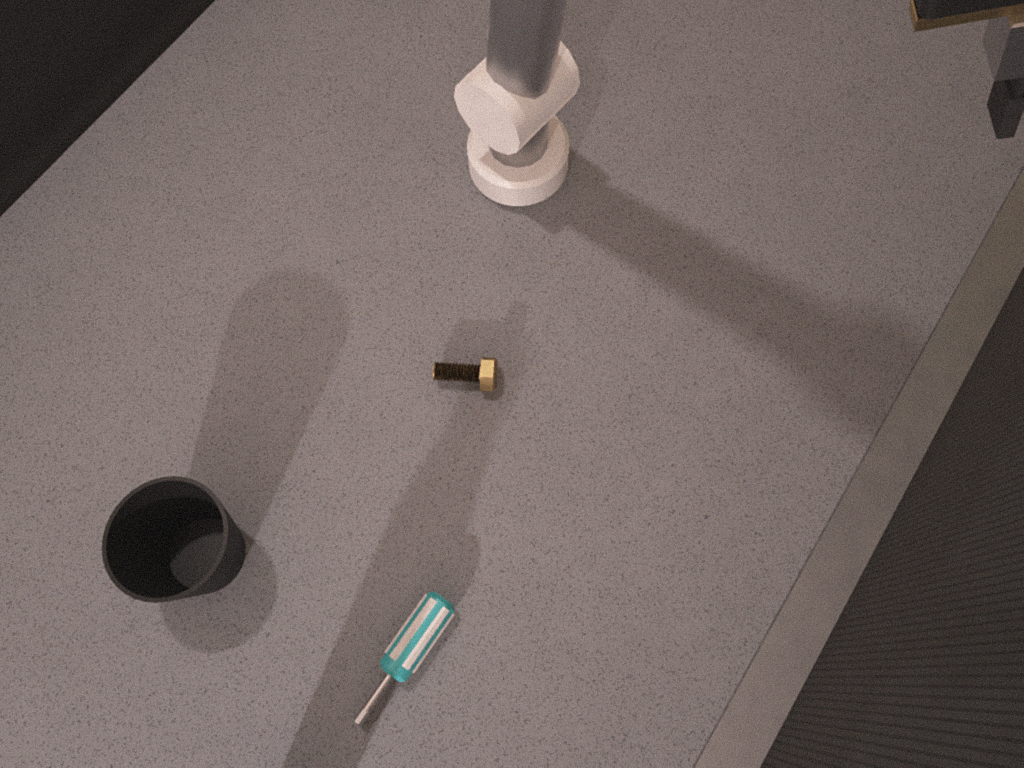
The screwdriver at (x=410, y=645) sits 583 mm from the camera.
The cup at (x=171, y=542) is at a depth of 629 mm.
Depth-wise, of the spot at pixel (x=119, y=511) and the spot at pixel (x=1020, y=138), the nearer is the spot at pixel (x=119, y=511).
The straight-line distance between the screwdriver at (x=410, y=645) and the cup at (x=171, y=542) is 203 mm.
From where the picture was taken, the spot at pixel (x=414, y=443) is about 658 mm away.
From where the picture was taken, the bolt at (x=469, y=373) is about 657 mm away.
